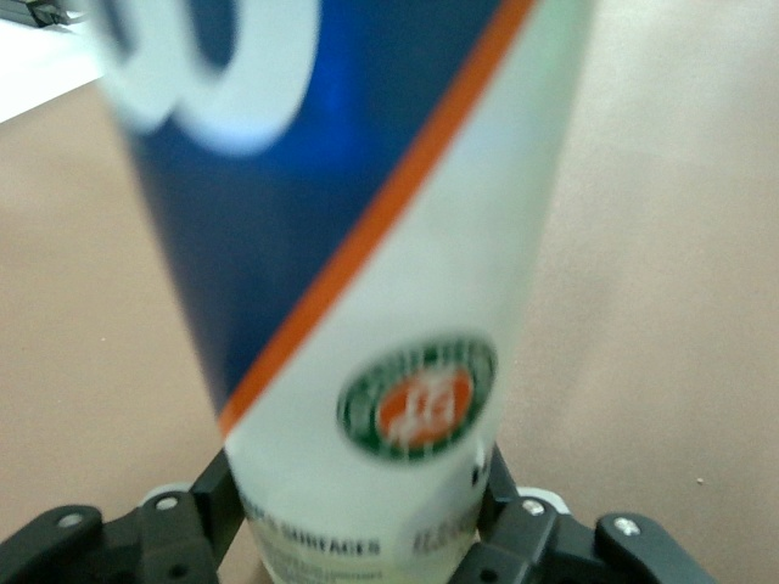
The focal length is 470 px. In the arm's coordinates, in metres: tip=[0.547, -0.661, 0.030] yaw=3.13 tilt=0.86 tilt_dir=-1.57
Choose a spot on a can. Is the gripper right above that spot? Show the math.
Can: pixel (345, 158)
Where the gripper would land: (369, 505)
Offset right in the picture: about 0.008 m (measured parallel to the ground, though from here the point appears left of the landing spot)
Offset up in the picture: about -0.015 m (measured parallel to the ground, though from here the point appears above the landing spot)
Picture right, in the arm's axes = (cos(yaw), sin(yaw)) = (cos(3.13), sin(3.13)) = (-1.000, 0.012)
Picture up, in the arm's axes = (-sin(yaw), cos(yaw)) = (-0.012, -1.000)
Move = offset right * picture right + offset up * picture up = 0.008 * (-1.000, 0.012) + (-0.015) * (-0.012, -1.000) = (-0.008, 0.015) m
Target = tip + move = (0.547, -0.661) + (-0.008, 0.015) = (0.539, -0.646) m
Distance to move = sqrt((-0.008)^2 + 0.015^2) = 0.017 m
Lined up (within 0.02 m)? 0.017 < 0.02, so yes
